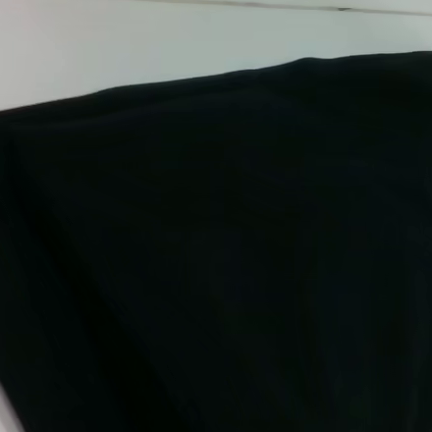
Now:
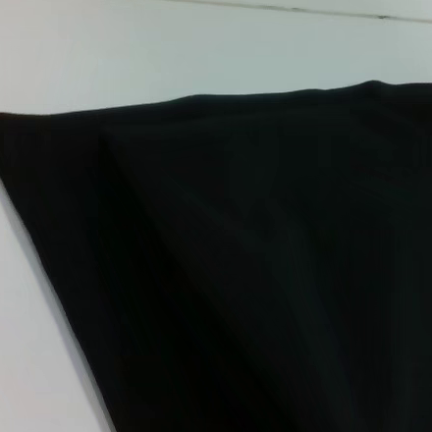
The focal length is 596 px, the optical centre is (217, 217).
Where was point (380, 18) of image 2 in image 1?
[340, 9]
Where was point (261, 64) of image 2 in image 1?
[211, 64]
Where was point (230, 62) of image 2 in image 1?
[177, 63]
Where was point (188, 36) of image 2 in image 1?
[131, 36]
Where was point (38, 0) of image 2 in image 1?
out of view
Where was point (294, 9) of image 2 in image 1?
[248, 3]
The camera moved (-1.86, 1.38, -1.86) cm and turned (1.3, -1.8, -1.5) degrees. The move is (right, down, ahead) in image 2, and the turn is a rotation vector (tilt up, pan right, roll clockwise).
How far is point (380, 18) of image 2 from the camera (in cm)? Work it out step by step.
Same point in image 1: (340, 9)
Lens distortion: small
Without the rotation = (340, 9) rotated by (-1.3, 1.8, 1.5) degrees = (364, 26)
Disparity in x = 364 - 380 = -16 px
Pixels from centre = 364 - 217 = 147 px
Depth = (focal length · move right - pixels from centre · move ahead) / disparity = (596 · (-1.86) - 147 · (-1.86)) / (-16) = (-1108.56 - (-273.42)) / (-16) = -835.14 / (-16) = 52.2 cm
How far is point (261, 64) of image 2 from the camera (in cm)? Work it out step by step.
Same point in image 1: (211, 64)
Lens distortion: small
Without the rotation = (211, 64) rotated by (-1.3, 1.8, 1.5) degrees = (234, 78)
Disparity in x = 234 - 261 = -27 px
Pixels from centre = 234 - 217 = 17 px
Depth = (focal length · move right - pixels from centre · move ahead) / disparity = (596 · (-1.86) - 17 · (-1.86)) / (-27) = (-1108.56 - (-31.62)) / (-27) = -1076.94 / (-27) = 39.9 cm
